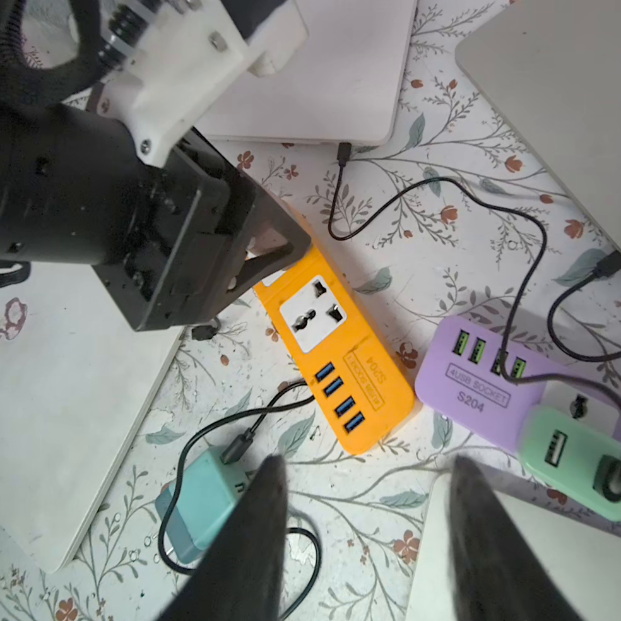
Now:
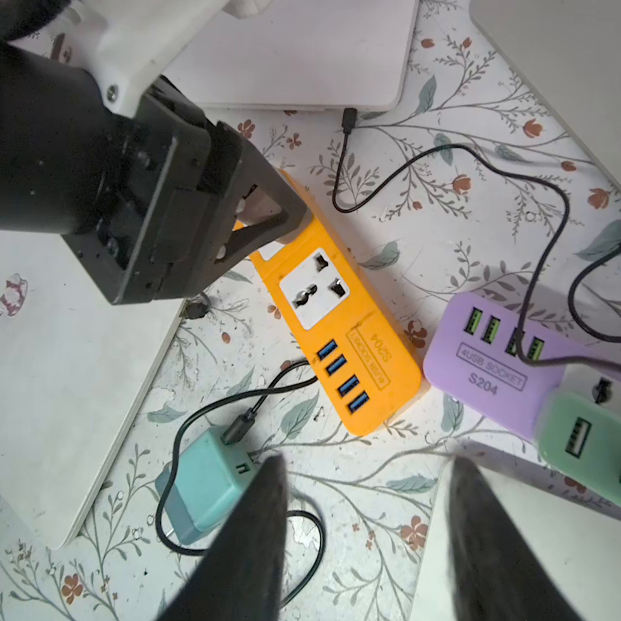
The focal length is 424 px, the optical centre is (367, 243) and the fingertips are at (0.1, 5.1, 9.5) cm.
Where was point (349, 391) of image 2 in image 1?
[345, 411]
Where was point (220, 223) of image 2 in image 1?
[233, 259]
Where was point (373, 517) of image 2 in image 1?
[367, 533]
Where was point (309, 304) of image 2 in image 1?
[308, 328]
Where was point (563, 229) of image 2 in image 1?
[542, 257]
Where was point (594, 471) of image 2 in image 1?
[570, 479]
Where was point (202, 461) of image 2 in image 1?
[201, 481]
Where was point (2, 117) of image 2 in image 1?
[53, 170]
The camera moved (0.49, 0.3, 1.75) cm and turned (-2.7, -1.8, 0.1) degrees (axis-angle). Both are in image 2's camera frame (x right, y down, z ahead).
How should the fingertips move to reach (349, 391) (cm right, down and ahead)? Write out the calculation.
Match in image 1: (345, 411)
Lens distortion: small
Without the rotation = (345, 411) rotated by (2.7, 1.8, -0.1) degrees = (359, 388)
Shift in x = 359 - 349 = 10 px
Pixels from centre = 359 - 367 = -8 px
Depth = (focal length * move right - pixels from centre * move ahead) / shift = (424 * 0.49 - (-8) * 1.75) / 10 = (207.76 - (-14)) / 10 = 221.76 / 10 = 22.2 cm
Right of the camera ~ -0.9 cm
Down from the camera ~ 7.2 cm
Offset = (right, down, depth) - fingertips = (-0.9, 7.2, 22.2) - (0.1, 5.1, 9.5) = (-1.0, 2.1, 12.7) cm
Between the fingers? no
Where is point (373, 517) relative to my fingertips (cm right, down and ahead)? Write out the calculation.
Match in image 1: (367, 533)
Lens distortion: small, but non-square pixels can throw off triangulation
Depth ~ 23.5 cm
Right of the camera ~ 0.3 cm
Down from the camera ~ 14.2 cm
Offset = (right, down, depth) - fingertips = (0.3, 14.2, 23.5) - (0.1, 5.1, 9.5) = (0.2, 9.1, 14.0) cm
Between the fingers? no
